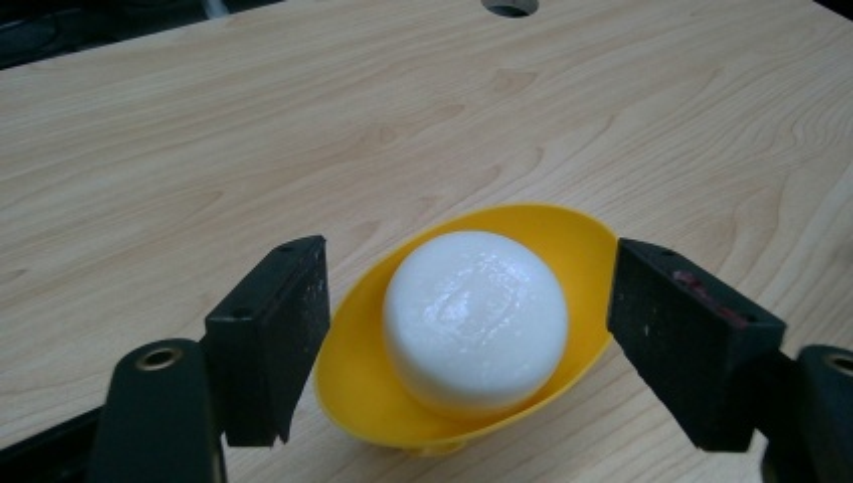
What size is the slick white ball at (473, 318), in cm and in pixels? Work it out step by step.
Actual size ~ 6.1 cm
Opposite edges: (385, 318), (566, 318)
Size in pixels = 566 - 385 = 181 px
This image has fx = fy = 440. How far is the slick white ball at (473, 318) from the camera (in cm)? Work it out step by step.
Depth = focal length * actual size / size in pixels = 440 * 6.1 / 181 = 14.8 cm
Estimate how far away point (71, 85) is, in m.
0.29
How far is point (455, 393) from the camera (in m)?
0.14
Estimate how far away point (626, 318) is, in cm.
9.5
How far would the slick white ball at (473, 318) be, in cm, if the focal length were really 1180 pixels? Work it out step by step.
Depth = focal length * actual size / size in pixels = 1180 * 6.1 / 181 = 39.8 cm
